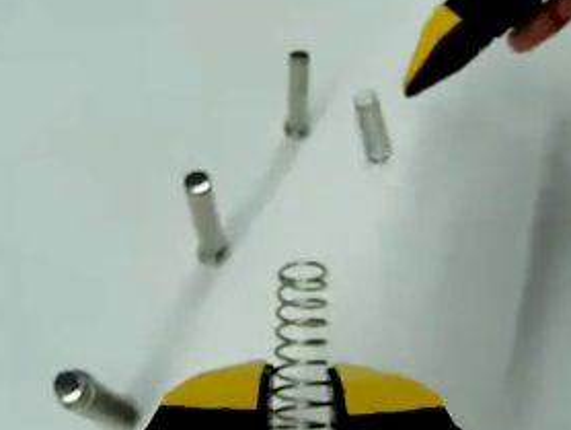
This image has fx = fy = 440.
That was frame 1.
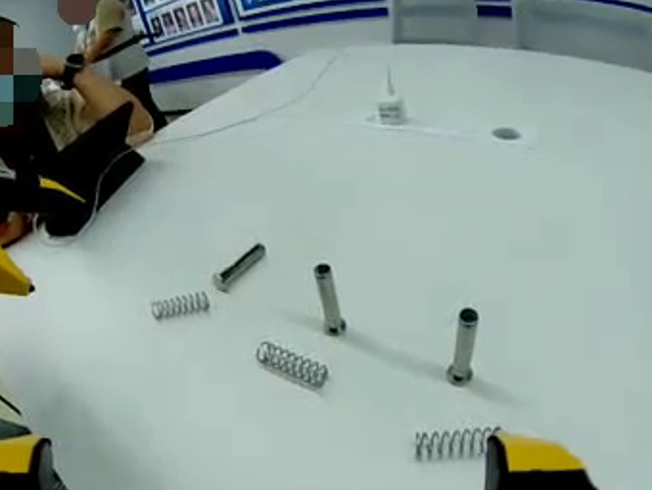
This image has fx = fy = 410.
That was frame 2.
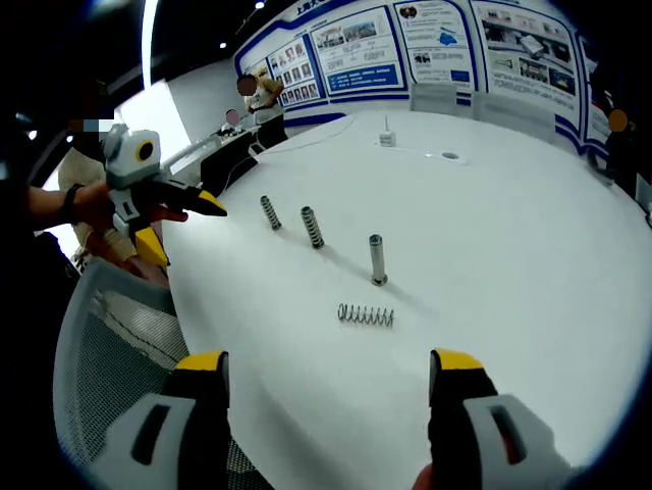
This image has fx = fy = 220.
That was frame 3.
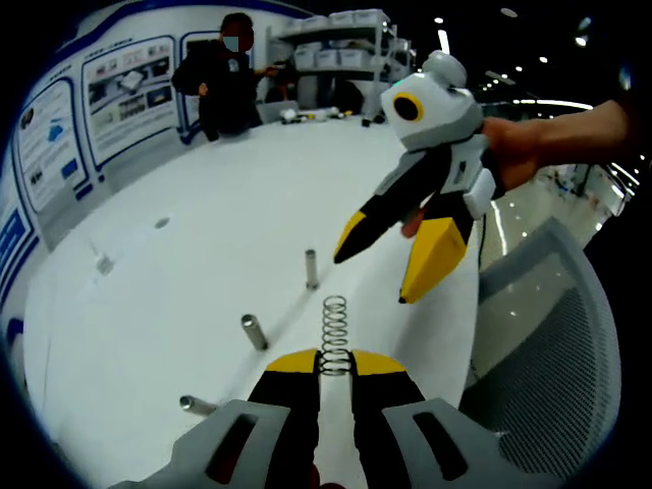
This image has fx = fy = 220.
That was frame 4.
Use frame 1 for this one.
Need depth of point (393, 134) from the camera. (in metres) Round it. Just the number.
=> 0.27
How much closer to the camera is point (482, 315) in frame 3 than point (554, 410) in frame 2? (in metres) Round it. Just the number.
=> 0.05
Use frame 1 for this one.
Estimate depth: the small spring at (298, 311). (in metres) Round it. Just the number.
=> 0.21
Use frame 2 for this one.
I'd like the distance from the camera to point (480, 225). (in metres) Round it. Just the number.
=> 0.36
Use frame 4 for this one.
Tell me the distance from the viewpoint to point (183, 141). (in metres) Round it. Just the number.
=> 1.61
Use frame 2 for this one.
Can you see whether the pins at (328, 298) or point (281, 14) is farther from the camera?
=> point (281, 14)
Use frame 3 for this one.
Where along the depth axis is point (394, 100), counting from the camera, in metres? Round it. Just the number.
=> 1.86
